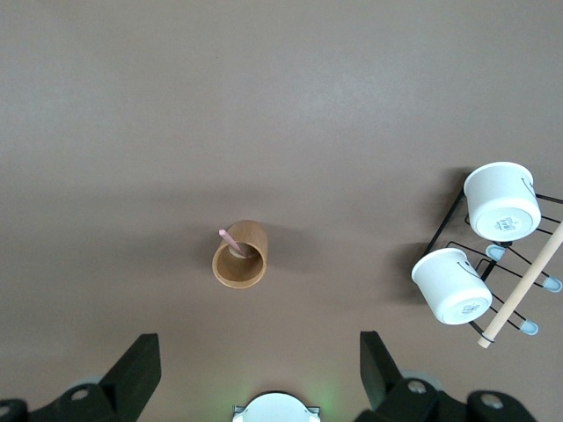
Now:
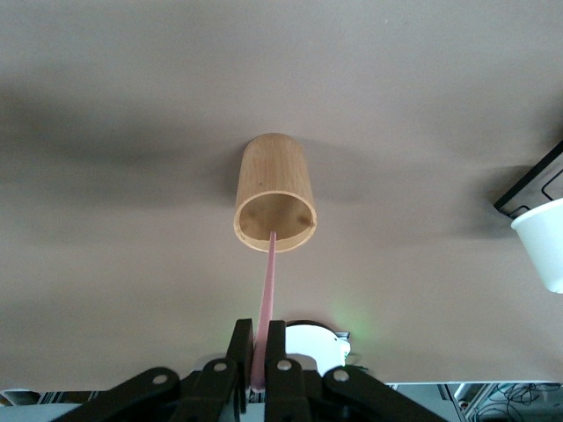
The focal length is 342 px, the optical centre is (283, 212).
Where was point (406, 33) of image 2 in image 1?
[322, 159]
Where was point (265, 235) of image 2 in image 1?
[234, 279]
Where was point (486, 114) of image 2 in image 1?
[384, 206]
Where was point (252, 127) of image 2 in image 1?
[232, 215]
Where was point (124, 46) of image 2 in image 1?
[159, 167]
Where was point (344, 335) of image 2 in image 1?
[316, 411]
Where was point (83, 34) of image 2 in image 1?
[137, 161]
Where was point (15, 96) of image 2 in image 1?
[89, 196]
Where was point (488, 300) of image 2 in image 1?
[437, 369]
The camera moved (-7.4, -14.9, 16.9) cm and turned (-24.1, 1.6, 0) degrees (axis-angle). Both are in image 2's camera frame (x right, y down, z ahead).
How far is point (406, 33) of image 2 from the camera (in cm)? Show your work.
Same point in image 1: (322, 159)
Lens distortion: small
Without the rotation = (322, 159) rotated by (24.1, -1.6, 0) degrees = (318, -9)
Shift in x = 318 - 406 = -88 px
Pixels from centre = 318 - 283 = 35 px
Depth = (focal length * move right - pixels from centre * move ahead) / shift = (342 * (-7.4) - 35 * 16.9) / (-88) = (-2530.8 - 591.5) / (-88) = -3122.3 / (-88) = 35.5 cm
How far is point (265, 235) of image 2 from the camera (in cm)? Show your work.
Same point in image 1: (234, 279)
Lens distortion: small
Without the rotation = (234, 279) rotated by (24.1, -1.6, 0) degrees = (224, 133)
Shift in y = 133 - 235 = -102 px
Pixels from centre = 133 - 212 = -79 px
Depth = (focal length * move down - pixels from centre * move ahead) / shift = (342 * (-14.9) - (-79) * 16.9) / (-102) = (-5095.8 - (-1335.1)) / (-102) = -3760.7 / (-102) = 36.9 cm
